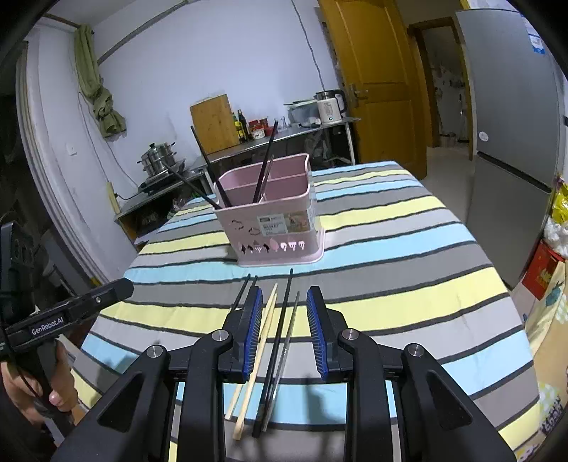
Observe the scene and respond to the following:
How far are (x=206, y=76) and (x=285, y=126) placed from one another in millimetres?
781

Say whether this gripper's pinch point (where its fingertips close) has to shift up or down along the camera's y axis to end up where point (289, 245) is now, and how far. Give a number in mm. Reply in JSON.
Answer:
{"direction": "up", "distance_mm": 26}

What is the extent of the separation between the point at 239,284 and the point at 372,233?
225 millimetres

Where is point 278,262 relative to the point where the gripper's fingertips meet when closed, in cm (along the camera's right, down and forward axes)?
(-0.8, 0.0, 21.1)

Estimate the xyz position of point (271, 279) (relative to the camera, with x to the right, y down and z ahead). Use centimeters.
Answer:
(-1.7, 6.0, 31.8)

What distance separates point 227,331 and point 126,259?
157.2 centimetres

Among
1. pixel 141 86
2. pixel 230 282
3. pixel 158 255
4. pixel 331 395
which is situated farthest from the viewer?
pixel 141 86

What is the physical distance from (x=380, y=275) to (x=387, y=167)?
0.434m

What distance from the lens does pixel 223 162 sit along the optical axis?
1.529 m

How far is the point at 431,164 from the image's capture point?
2060 millimetres

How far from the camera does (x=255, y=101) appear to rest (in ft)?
4.853

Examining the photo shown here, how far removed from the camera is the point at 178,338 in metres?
0.265

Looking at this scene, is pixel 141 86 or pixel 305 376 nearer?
pixel 305 376

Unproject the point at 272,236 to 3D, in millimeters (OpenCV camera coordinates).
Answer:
(-15, -2, 316)

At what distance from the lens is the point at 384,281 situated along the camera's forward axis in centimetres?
25.3

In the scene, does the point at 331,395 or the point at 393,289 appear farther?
the point at 393,289

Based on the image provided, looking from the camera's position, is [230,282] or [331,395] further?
[230,282]

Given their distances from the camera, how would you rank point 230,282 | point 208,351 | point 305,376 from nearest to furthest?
1. point 208,351
2. point 305,376
3. point 230,282

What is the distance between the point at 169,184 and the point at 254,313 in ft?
4.570

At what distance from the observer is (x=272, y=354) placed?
0.222m

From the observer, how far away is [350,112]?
1.357m

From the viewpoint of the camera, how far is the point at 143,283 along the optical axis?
0.396m

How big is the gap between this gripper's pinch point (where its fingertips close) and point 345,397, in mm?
131

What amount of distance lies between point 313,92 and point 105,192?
178.8 cm

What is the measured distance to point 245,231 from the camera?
32.1 cm

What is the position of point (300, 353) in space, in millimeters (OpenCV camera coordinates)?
(19, 124, 214)

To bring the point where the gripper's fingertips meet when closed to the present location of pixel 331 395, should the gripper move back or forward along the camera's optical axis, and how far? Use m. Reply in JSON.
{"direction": "forward", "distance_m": 0.036}
